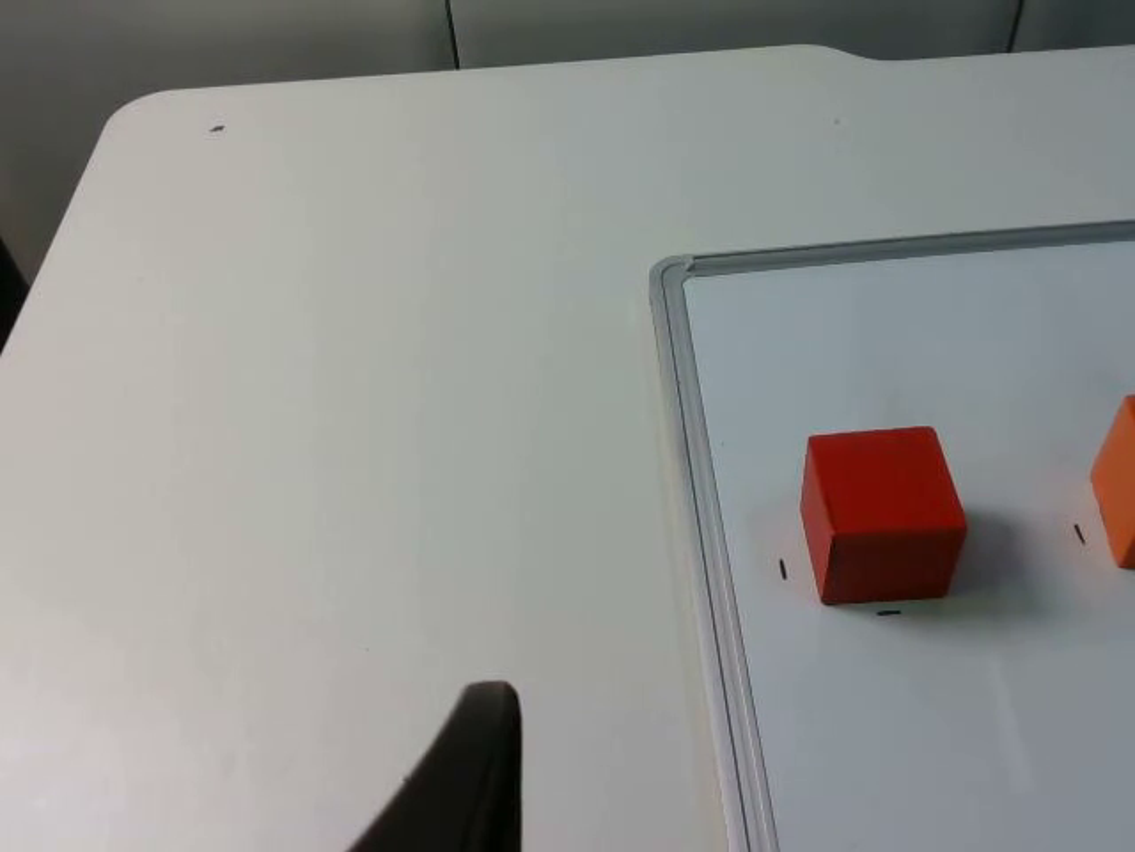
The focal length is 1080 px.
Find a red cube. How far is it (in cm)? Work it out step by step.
Position in the image: (880, 506)
Edge pixels: (878, 432), (889, 598)
Span in pixels = sqrt((889 - 878)**2 + (598 - 432)**2) = 166 px
Physical span ~ 6.7 cm
Depth = focal length * physical span / span in pixels = 1080 * 6.7 / 166 = 43.6 cm
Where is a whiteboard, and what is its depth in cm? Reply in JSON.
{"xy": [963, 719], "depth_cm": 40.9}
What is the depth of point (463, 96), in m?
0.736
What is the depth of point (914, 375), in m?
0.528
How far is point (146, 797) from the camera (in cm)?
41.3
